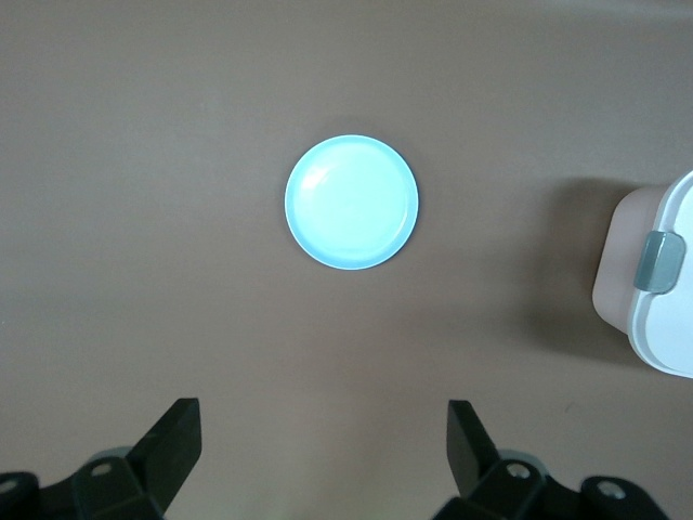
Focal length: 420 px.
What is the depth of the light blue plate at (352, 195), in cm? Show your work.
True span ≈ 18.5 cm
Opposite edges: (351, 135), (351, 269)
Span in pixels = 269 − 135 = 134 px
Depth = focal length × true span ÷ span in pixels = 420 × 18.5 ÷ 134 = 58.0 cm
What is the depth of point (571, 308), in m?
0.608
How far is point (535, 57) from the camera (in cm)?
56.2
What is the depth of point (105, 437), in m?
0.668
